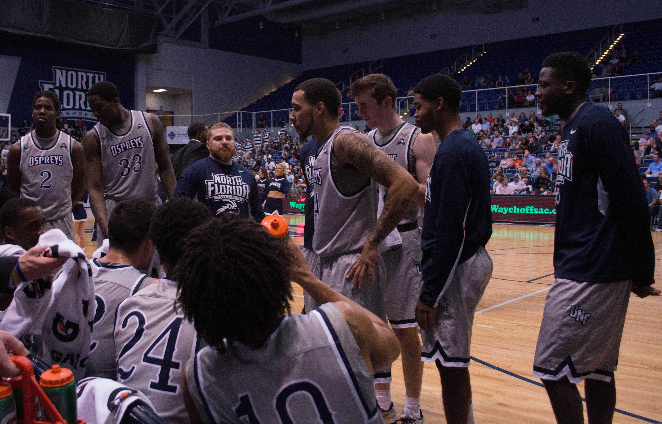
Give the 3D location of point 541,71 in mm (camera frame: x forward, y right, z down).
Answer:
(2334, 919, -613)

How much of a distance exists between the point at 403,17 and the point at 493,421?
26.6 metres

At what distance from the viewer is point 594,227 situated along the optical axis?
2150 mm

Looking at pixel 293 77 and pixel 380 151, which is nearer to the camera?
pixel 380 151

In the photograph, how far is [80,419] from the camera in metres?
1.40

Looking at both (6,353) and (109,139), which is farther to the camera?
(109,139)

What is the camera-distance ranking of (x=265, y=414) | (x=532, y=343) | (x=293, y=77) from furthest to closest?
1. (x=293, y=77)
2. (x=532, y=343)
3. (x=265, y=414)

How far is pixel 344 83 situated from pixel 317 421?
2718 cm

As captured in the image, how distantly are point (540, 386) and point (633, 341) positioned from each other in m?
1.54

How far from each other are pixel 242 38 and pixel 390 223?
93.9 ft

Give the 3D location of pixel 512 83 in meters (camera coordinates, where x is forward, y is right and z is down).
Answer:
(22.14, 7.54, -5.33)

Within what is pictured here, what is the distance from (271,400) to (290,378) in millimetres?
65

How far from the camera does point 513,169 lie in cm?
1622

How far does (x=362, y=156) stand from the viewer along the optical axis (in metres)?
2.59

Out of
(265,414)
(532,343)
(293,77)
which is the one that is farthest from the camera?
(293,77)

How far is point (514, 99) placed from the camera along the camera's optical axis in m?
19.5

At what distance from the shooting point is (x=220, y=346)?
122cm

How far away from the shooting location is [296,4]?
24531 millimetres

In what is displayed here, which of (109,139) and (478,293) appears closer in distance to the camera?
(478,293)

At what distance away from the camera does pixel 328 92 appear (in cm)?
289

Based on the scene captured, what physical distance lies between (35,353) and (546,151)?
16682mm

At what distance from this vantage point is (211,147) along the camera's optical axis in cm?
386

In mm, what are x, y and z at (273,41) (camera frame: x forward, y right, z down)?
(30109, -3256, -9635)
